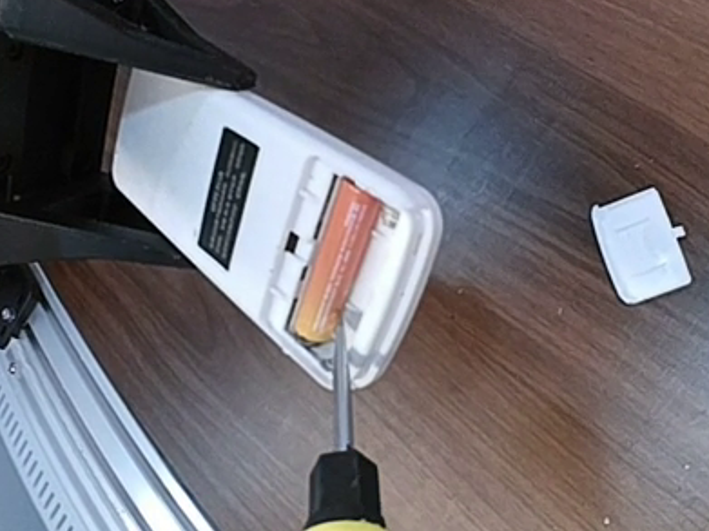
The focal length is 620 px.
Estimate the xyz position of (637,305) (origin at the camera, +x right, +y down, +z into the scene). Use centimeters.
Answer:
(12.8, 1.8, 25.9)

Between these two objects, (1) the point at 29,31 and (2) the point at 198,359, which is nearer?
(1) the point at 29,31

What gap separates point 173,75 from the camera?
16.4 cm

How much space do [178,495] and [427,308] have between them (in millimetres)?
191

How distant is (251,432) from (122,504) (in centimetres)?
12.0

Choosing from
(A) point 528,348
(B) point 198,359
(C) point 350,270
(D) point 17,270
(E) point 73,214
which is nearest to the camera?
(C) point 350,270

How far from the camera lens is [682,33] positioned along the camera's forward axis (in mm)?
278

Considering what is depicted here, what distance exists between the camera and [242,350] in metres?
0.354

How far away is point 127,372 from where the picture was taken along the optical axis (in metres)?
0.394

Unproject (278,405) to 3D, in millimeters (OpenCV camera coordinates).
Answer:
(-42, 77, 333)

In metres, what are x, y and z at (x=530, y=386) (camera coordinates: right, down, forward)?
(0.081, 0.056, 0.273)

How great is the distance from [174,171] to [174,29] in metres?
0.048

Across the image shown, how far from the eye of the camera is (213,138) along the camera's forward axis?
16.7 cm

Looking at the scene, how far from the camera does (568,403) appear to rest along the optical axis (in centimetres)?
26.3

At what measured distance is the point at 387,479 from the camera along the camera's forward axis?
29.3 cm

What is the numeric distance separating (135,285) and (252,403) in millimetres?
136

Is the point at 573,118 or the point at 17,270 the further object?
the point at 17,270

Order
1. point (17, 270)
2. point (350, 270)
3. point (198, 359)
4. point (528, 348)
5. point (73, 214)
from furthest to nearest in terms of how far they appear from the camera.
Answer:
point (17, 270) > point (198, 359) > point (528, 348) > point (73, 214) > point (350, 270)

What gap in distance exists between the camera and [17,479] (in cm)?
42.4

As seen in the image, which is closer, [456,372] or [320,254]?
[320,254]

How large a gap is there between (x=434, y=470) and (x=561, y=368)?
0.077 metres

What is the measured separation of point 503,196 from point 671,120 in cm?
9.6

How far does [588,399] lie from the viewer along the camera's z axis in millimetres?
259
